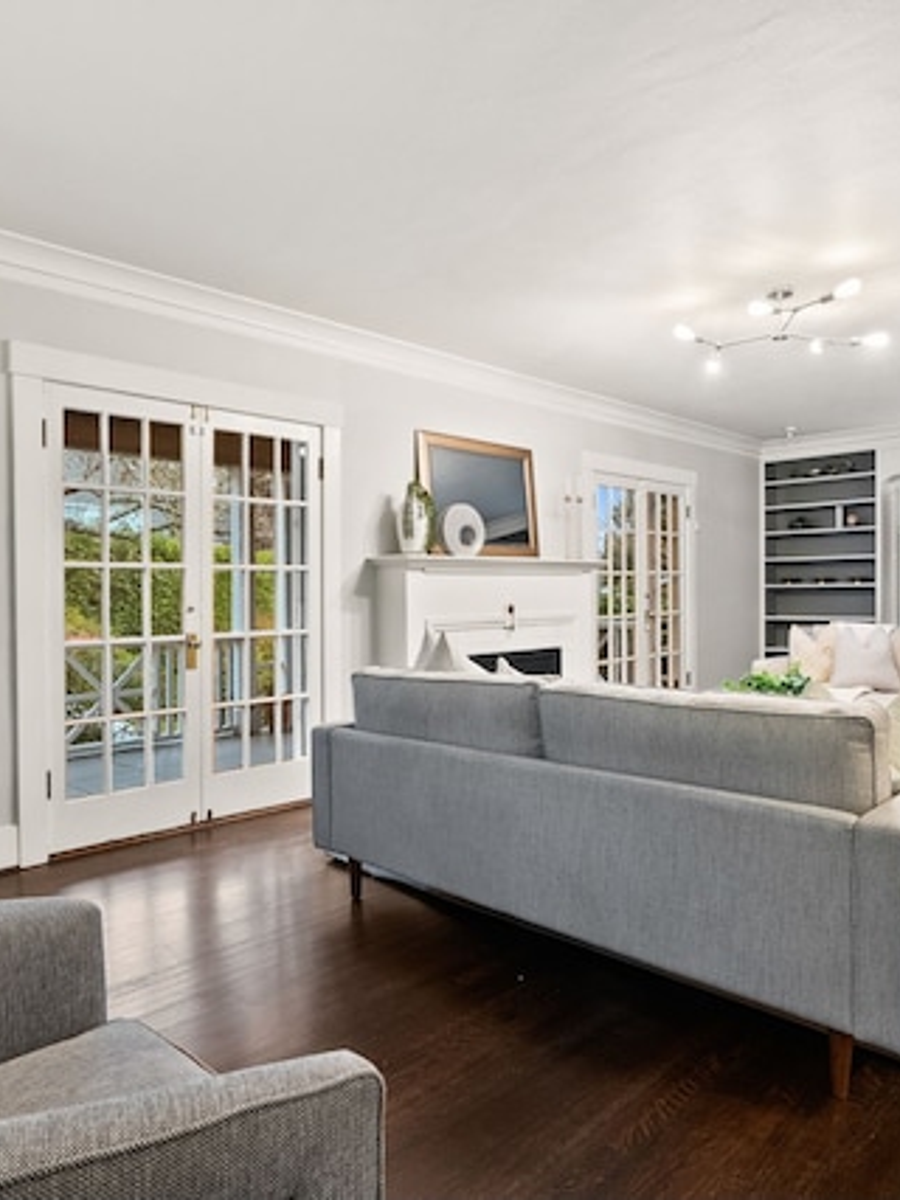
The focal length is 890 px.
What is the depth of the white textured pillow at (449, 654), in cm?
346.5
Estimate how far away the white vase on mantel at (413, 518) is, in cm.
503.9
